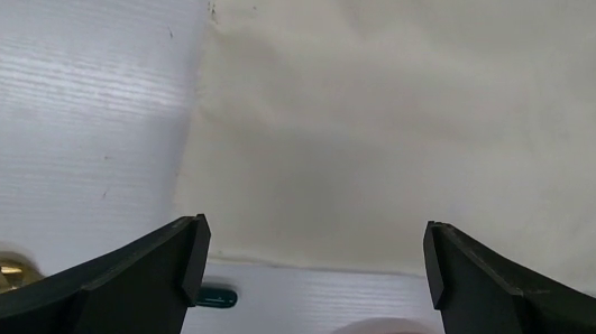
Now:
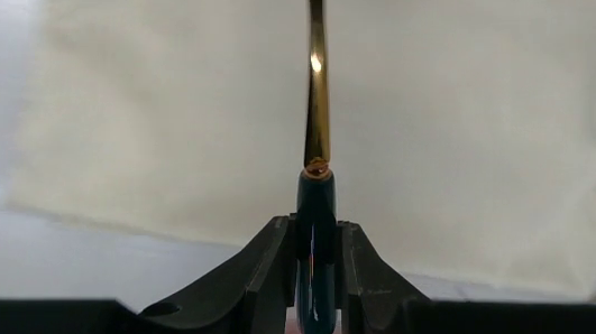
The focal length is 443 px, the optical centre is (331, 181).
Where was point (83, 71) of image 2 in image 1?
[222, 138]
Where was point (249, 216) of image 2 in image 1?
[347, 241]
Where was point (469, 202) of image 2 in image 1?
[521, 214]
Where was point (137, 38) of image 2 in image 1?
[260, 110]
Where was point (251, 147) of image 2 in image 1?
[345, 184]
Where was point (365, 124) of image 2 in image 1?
[430, 158]
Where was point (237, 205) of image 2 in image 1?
[337, 233]
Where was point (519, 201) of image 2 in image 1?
[562, 209]
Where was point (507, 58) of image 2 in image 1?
[534, 93]
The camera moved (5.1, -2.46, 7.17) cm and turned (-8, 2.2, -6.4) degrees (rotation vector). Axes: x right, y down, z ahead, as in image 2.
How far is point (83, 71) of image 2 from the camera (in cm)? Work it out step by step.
Match in image 1: (222, 138)
Lens distortion: small
Corrected for the turn = (222, 138) rotated by (8, -2.2, 6.4) degrees = (210, 60)
Disparity in x = 210 - 83 = 127 px
Pixels from centre = 210 - 331 = -121 px
Depth = (focal length * move right - pixels from centre * move ahead) / disparity = (443 * 5.1 - (-121) * 7.17) / 127 = (2259.3 - (-867.57)) / 127 = 3126.87 / 127 = 24.6 cm
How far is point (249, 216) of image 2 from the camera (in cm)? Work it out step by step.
Match in image 1: (347, 241)
Lens distortion: small
Corrected for the turn = (347, 241) rotated by (8, -2.2, 6.4) degrees = (327, 179)
Disparity in x = 327 - 249 = 78 px
Pixels from centre = 327 - 331 = -4 px
Depth = (focal length * move right - pixels from centre * move ahead) / disparity = (443 * 5.1 - (-4) * 7.17) / 78 = (2259.3 - (-28.68)) / 78 = 2287.98 / 78 = 29.3 cm
